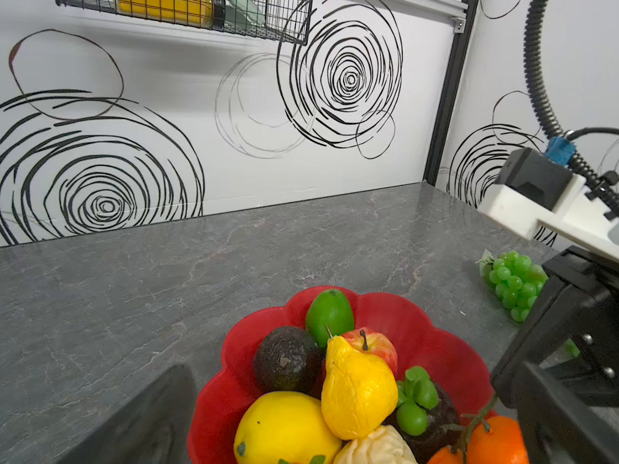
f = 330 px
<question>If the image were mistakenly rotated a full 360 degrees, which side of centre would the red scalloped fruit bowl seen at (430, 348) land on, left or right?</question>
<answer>Right</answer>
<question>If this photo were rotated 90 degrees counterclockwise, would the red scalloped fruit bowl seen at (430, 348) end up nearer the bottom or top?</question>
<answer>Top</answer>
